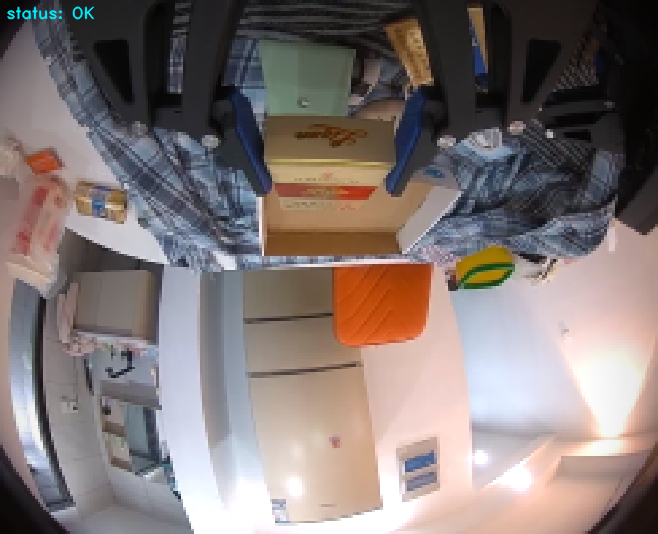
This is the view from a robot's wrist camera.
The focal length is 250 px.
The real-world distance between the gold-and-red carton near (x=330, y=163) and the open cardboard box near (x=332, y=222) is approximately 30.1 cm.
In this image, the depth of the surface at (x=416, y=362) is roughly 160.0 cm.
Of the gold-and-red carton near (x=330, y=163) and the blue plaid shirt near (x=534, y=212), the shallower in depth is the gold-and-red carton.
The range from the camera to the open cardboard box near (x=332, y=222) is 39.5 cm.
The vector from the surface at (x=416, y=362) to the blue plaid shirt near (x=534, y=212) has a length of 156.3 cm.
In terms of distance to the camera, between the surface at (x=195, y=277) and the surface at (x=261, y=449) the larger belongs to the surface at (x=195, y=277).
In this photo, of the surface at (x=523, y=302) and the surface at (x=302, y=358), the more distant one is the surface at (x=523, y=302).
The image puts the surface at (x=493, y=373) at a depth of 244.5 cm.
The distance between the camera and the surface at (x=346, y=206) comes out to 15.7 cm.
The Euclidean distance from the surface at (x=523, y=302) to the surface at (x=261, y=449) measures 282.6 cm.
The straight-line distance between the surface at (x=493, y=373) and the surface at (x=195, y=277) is 333.8 cm.
